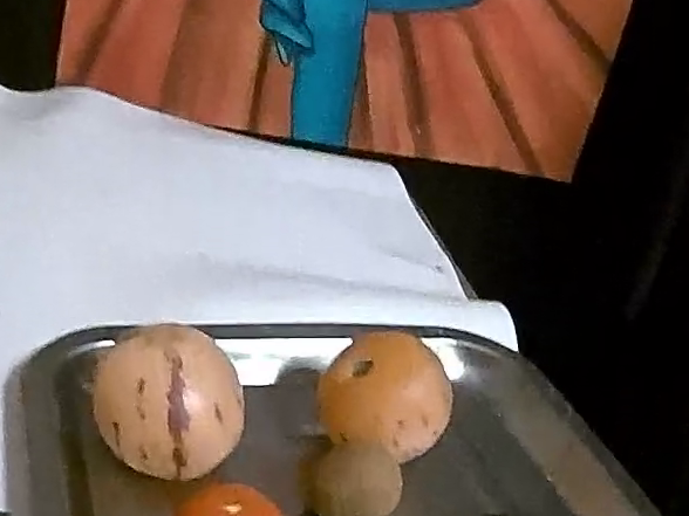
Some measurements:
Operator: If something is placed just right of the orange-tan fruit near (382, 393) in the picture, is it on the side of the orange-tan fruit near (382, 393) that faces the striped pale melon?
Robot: no
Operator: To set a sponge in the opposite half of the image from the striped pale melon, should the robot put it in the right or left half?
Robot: right
